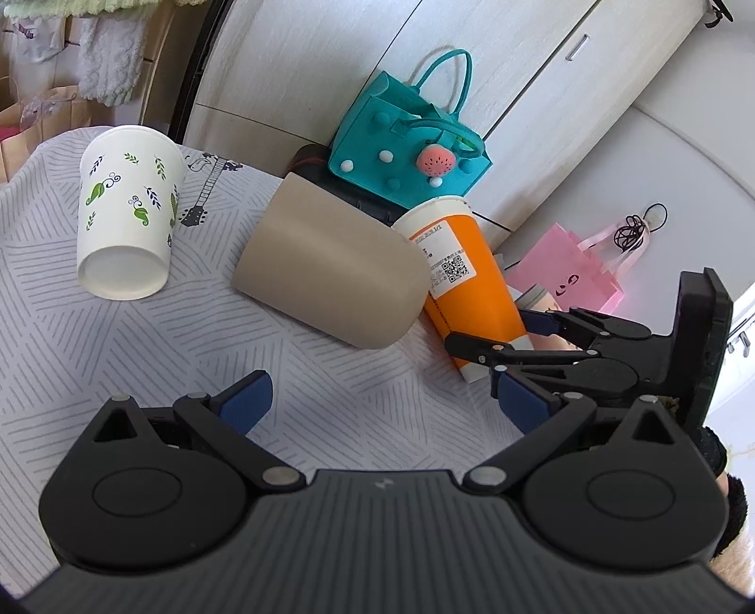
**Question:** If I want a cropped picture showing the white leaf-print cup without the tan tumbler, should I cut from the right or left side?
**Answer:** Right

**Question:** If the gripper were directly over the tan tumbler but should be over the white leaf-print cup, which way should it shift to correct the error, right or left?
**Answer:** Left

